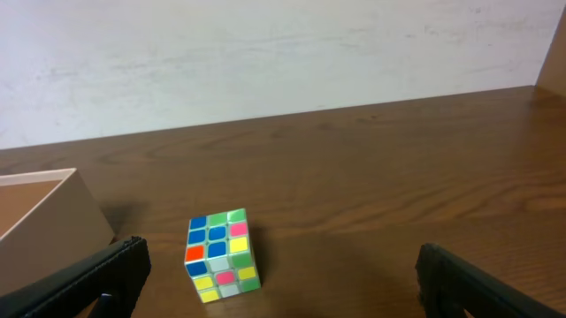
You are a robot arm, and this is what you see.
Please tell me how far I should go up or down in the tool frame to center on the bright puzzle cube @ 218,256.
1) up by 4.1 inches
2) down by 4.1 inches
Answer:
2
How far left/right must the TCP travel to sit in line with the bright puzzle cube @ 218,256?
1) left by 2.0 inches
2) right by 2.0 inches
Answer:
1
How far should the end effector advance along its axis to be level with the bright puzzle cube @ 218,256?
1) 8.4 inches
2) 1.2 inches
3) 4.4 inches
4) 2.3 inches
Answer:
3
